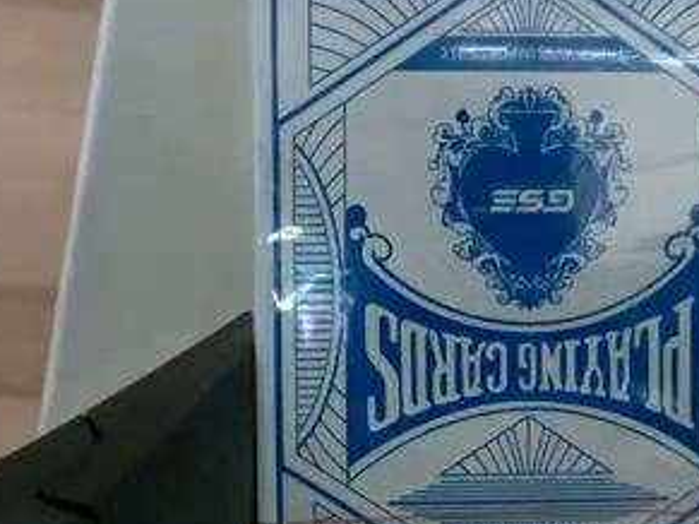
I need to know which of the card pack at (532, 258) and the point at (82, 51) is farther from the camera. the point at (82, 51)
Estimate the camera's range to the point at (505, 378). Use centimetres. approx. 9.2 centimetres
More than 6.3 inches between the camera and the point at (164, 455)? no
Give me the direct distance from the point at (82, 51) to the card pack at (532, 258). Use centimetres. approx. 11.6 centimetres
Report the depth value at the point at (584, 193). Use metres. approx. 0.089 metres
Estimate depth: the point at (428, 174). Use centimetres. approx. 9.1 centimetres
